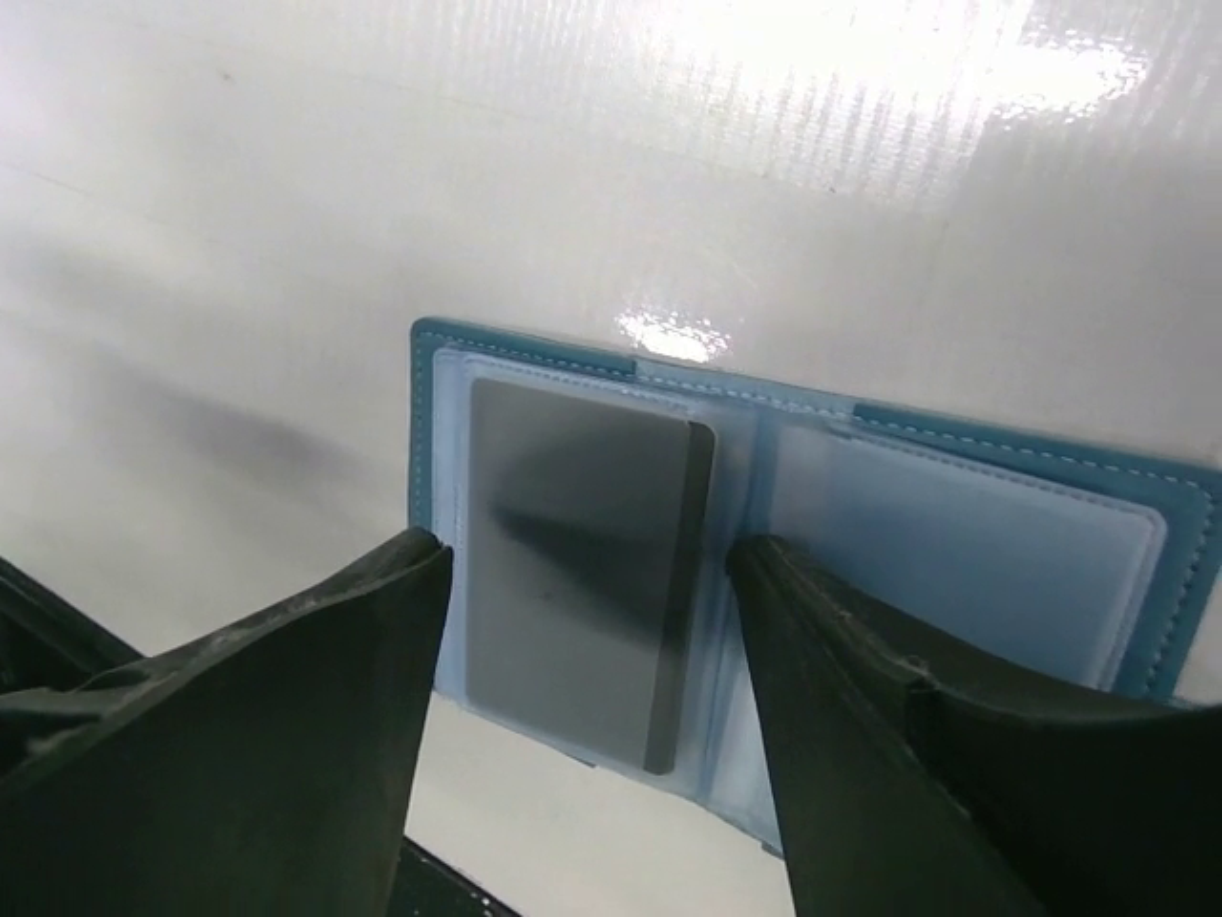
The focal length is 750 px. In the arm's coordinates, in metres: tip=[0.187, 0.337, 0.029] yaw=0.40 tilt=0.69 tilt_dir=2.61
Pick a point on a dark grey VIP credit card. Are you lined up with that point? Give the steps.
Dark grey VIP credit card: pixel (587, 495)
Spot straight below the gripper: (623, 521)
Offset right in the picture ≈ -0.008 m
Offset up in the picture ≈ 0.004 m
Picture right, in the arm's axes = (cos(yaw), sin(yaw)) = (cos(0.40), sin(0.40)) = (0.921, 0.389)
Picture up, in the arm's axes = (-sin(yaw), cos(yaw)) = (-0.389, 0.921)
Move = offset right × picture right + offset up × picture up = -0.008 × (0.921, 0.389) + 0.004 × (-0.389, 0.921) = (-0.009, 0.001) m
Goal = tip + move = (0.187, 0.337) + (-0.009, 0.001) = (0.178, 0.338) m
Distance to move = √((-0.009)² + 0.001²) = 0.009 m
Lined up (within 0.02 m)? 0.009 < 0.02, so yes
